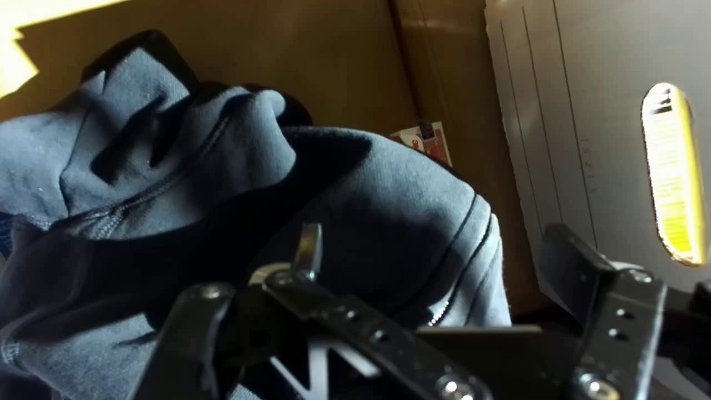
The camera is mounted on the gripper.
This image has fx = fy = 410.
Depth-wise, the spot at pixel [350, 33] exceeds the spot at pixel [183, 160] by eighteen centimetres.
Depth-wise, the spot at pixel [236, 64] exceeds the spot at pixel [84, 289] by seventeen centimetres.
Depth-wise, the spot at pixel [161, 251] exceeds the spot at pixel [236, 359] by twelve centimetres.
